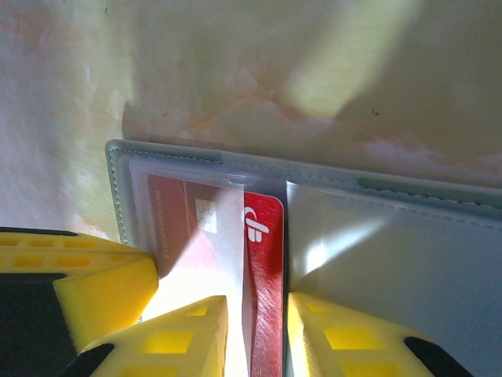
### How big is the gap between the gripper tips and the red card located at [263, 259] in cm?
1.6 centimetres

